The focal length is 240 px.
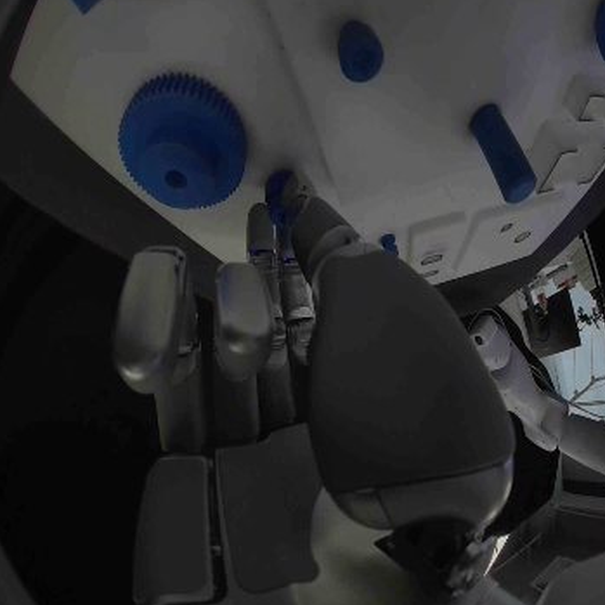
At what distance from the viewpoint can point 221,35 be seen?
6.0cm

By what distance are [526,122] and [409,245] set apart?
0.130 m

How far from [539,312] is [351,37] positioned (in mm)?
2027

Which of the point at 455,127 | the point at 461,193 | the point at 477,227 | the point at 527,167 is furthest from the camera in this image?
the point at 477,227

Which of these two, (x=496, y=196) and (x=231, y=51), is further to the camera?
(x=496, y=196)

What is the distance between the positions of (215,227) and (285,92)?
0.316 feet

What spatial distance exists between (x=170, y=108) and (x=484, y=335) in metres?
0.480

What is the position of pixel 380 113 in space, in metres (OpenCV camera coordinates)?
(0.031, -0.063, 0.080)

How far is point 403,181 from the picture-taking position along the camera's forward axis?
117 millimetres

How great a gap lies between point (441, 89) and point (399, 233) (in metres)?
0.126

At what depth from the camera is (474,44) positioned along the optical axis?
4.8 centimetres

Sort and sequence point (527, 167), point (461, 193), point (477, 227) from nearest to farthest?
point (527, 167)
point (461, 193)
point (477, 227)

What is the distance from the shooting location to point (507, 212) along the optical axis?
151 millimetres

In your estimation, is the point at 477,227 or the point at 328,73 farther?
the point at 477,227

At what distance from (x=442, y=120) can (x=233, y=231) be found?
0.474 feet

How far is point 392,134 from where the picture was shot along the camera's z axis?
0.089m

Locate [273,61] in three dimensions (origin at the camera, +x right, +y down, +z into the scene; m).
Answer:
(-0.014, -0.074, 0.071)

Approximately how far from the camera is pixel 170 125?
0.074 metres

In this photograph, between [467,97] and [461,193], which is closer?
[467,97]

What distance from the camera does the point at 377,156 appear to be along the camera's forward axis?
101 mm

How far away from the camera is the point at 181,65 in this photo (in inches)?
2.60

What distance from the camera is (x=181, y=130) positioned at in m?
0.076

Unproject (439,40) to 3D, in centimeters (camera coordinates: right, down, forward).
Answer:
(4.6, -7.4, 5.1)
